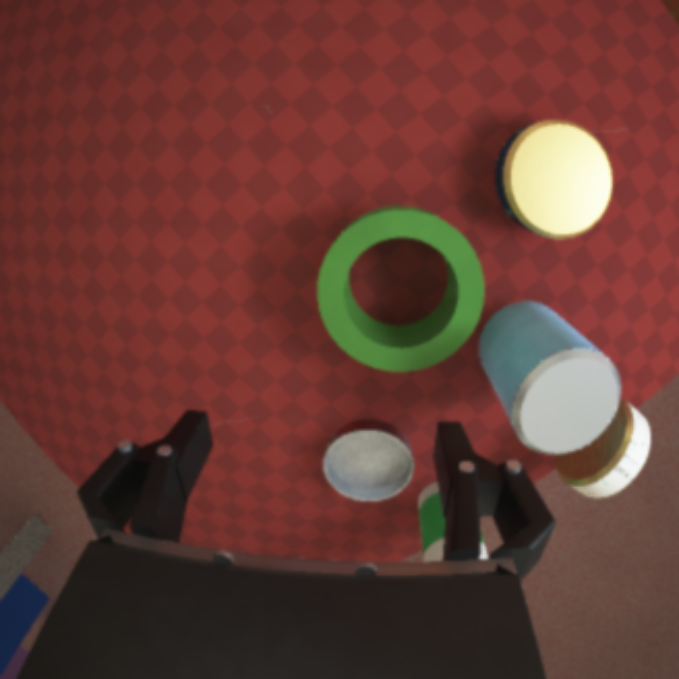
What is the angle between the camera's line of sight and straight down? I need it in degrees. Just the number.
21

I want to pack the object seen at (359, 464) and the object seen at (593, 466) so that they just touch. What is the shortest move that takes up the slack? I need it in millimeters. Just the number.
125

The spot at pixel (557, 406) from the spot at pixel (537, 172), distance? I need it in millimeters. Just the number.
154

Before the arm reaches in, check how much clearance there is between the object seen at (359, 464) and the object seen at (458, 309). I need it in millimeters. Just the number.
68

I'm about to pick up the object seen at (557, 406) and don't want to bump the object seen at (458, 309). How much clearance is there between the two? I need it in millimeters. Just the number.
22

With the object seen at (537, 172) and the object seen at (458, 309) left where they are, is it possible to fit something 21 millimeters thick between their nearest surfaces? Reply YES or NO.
YES.

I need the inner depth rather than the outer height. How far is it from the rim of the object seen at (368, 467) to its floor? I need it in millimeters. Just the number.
15

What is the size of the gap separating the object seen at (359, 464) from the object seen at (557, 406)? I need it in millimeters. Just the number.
89

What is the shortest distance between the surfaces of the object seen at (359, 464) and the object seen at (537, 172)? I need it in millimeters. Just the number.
195

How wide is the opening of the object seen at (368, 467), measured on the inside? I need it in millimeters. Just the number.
73

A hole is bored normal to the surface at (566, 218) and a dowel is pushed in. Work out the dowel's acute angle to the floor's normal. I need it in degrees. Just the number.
0

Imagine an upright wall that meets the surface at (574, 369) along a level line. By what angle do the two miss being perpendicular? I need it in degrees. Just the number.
1

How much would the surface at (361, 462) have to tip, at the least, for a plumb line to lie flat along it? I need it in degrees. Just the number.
90

